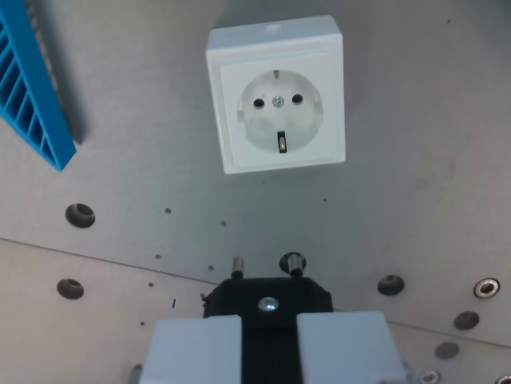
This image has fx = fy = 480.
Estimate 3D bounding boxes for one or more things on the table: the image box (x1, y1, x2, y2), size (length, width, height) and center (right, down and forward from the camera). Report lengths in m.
- white power socket: [206, 16, 346, 174]; [0.062, 0.059, 0.051]; [0.011, -0.051, 0.245] m

